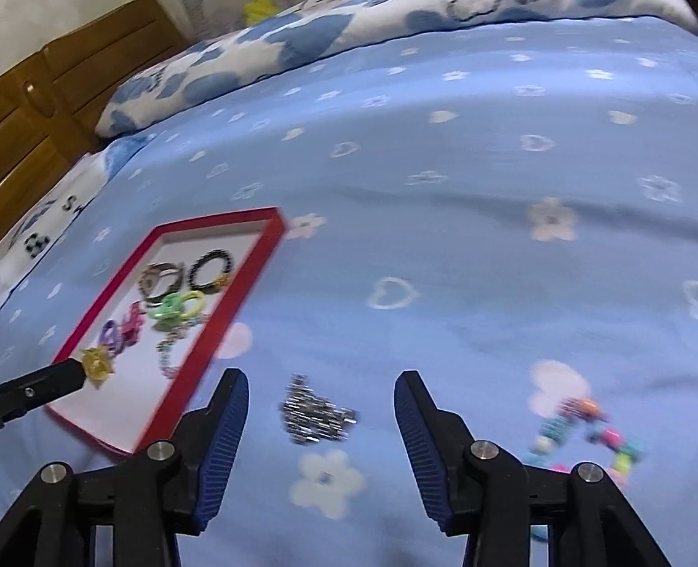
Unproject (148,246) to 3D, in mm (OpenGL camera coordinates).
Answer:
(-273, 51, -464)

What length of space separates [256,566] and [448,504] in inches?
6.77

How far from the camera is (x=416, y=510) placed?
0.17 metres

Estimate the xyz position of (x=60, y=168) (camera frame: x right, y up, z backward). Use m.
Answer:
(-1.054, 0.427, -1.048)

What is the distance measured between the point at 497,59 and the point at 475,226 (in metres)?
0.46

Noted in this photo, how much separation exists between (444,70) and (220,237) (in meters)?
0.48

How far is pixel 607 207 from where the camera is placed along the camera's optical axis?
269mm

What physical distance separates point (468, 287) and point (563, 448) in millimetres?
137

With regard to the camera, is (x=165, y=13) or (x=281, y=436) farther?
(x=165, y=13)

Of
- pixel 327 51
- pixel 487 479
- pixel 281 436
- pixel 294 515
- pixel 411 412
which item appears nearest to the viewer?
pixel 487 479

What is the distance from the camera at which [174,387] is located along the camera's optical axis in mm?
259

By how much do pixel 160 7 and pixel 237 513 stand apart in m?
2.13

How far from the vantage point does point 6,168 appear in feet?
2.81

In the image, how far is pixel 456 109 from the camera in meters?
0.47

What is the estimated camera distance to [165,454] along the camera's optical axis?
0.07 m

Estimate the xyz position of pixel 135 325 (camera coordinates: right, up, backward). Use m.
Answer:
(-0.227, -0.046, -0.356)

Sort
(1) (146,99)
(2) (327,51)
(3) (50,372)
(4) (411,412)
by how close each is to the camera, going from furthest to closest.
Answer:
(1) (146,99)
(2) (327,51)
(3) (50,372)
(4) (411,412)

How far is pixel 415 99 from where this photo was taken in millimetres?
528

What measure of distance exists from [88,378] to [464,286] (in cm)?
38.6

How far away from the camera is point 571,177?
0.31m

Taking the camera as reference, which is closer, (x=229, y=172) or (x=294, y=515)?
(x=294, y=515)

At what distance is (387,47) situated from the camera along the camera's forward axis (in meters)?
0.80

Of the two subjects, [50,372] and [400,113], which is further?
[400,113]
